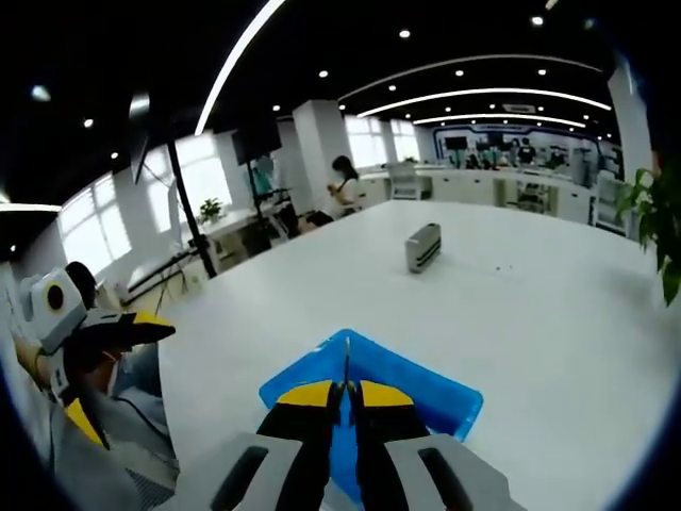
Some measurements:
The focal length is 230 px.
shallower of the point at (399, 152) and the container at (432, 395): The container at (432, 395)
